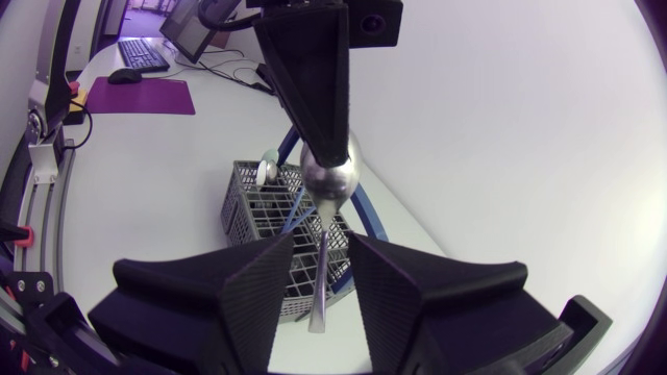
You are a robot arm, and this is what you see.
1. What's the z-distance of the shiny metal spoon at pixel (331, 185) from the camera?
10.0 centimeters, roughly.
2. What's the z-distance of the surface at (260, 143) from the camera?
63.2 centimeters, roughly.
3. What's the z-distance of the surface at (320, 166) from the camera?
9.9 centimeters, roughly.
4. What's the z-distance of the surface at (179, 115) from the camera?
54.3 centimeters, roughly.
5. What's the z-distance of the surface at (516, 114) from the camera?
49.4 centimeters, roughly.
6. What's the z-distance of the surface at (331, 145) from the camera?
9.4 centimeters, roughly.
